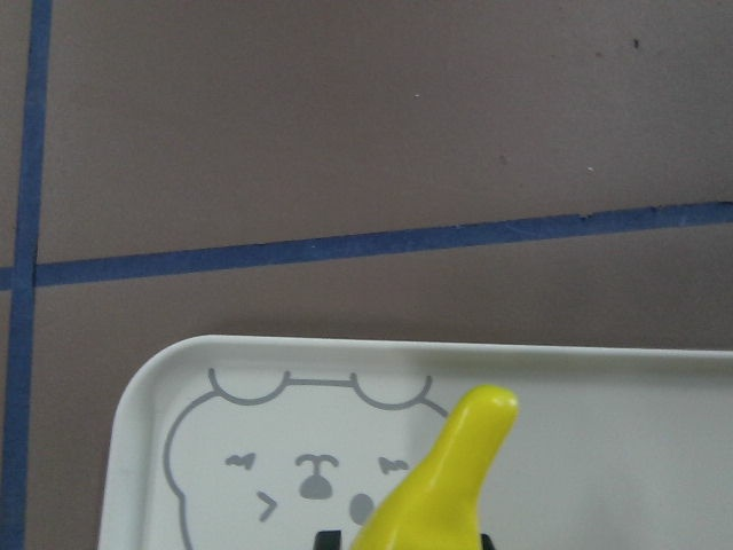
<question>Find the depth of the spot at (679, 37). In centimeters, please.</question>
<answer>Roughly 24.8 centimeters.</answer>
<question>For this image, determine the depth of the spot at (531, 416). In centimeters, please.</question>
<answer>Around 20.2 centimeters.</answer>
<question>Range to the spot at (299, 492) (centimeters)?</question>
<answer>Close to 19.5 centimeters.</answer>
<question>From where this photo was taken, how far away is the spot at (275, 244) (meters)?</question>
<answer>Maybe 0.223 meters.</answer>
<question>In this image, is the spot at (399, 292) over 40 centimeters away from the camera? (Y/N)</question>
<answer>N</answer>
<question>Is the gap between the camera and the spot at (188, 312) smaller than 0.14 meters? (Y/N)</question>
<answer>N</answer>
